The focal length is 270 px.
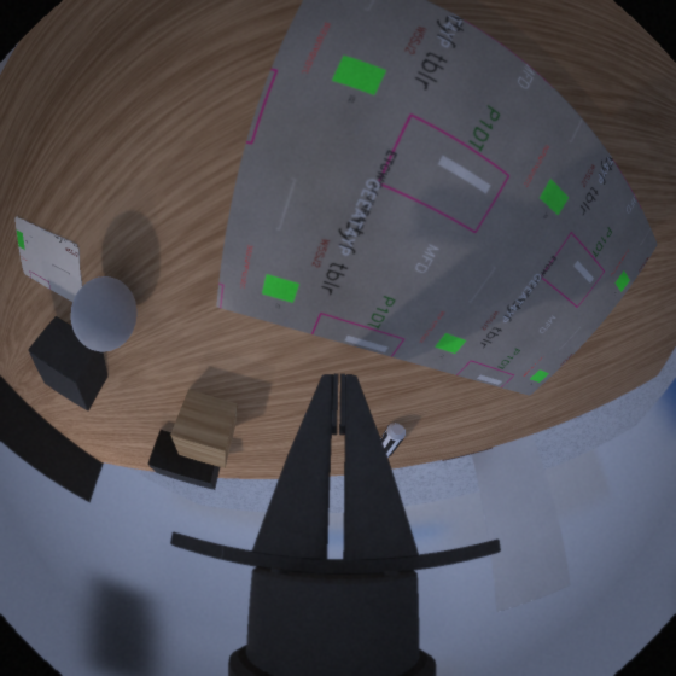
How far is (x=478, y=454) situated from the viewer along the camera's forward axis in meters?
1.812

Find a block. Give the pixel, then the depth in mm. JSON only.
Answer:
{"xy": [204, 429], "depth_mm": 175}

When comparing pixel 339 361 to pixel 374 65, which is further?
pixel 339 361

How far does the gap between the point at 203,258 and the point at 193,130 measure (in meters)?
0.062

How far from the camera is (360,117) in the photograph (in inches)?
2.47

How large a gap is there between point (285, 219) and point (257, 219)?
0.010 meters

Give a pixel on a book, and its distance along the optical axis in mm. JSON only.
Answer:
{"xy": [426, 198], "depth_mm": 80}

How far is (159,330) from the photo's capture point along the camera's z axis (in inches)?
5.90

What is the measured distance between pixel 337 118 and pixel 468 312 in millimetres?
94

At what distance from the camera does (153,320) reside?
0.144 m

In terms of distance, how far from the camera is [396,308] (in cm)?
11.2

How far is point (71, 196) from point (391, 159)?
6.60 inches

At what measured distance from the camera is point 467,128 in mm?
61

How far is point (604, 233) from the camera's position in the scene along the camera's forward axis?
0.076 meters

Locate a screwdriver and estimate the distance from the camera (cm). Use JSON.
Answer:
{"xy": [392, 437], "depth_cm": 20.3}

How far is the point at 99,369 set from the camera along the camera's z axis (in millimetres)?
166

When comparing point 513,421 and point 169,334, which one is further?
point 513,421

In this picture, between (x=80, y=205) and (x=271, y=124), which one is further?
(x=80, y=205)

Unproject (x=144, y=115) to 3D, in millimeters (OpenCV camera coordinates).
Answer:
(-83, -96, 66)

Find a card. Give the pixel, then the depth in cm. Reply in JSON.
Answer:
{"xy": [53, 258], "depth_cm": 10.6}

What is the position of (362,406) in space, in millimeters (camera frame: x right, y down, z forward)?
(11, 31, 120)

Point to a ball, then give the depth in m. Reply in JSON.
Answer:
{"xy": [104, 314], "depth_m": 0.100}
